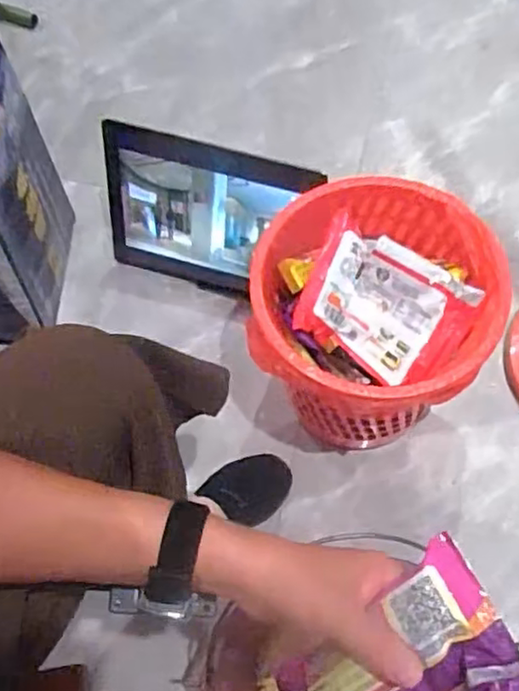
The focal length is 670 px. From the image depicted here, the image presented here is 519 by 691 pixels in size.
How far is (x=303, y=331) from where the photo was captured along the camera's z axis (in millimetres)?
778

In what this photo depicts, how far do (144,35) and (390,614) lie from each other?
1270mm

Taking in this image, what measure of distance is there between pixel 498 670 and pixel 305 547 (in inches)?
5.01

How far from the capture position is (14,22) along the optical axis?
1406 mm

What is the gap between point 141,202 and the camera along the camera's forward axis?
1.019 m

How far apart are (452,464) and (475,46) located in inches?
32.97

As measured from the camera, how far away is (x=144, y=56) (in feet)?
4.390

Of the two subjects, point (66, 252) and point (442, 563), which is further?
point (66, 252)

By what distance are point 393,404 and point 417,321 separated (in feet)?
0.422

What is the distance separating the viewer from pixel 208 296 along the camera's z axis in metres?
1.078

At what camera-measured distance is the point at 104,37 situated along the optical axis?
135.3 centimetres

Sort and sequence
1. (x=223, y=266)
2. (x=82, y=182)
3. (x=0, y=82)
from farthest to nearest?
1. (x=82, y=182)
2. (x=223, y=266)
3. (x=0, y=82)

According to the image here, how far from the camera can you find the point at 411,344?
0.799m

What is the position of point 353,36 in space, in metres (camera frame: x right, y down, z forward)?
(0.177, -0.554, 1.347)

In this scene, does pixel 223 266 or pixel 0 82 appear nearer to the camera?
pixel 0 82

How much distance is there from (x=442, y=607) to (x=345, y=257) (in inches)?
20.46

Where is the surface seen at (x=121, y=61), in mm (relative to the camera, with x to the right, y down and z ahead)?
(-248, -502, 1342)

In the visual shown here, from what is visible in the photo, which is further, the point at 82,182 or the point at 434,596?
the point at 82,182

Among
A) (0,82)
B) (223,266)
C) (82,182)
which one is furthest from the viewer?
(82,182)

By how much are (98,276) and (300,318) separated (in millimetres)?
469

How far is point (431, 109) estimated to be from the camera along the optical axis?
1.273 meters

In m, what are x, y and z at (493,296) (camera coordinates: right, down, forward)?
(0.260, -0.049, 0.756)

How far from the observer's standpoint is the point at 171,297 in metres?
1.090
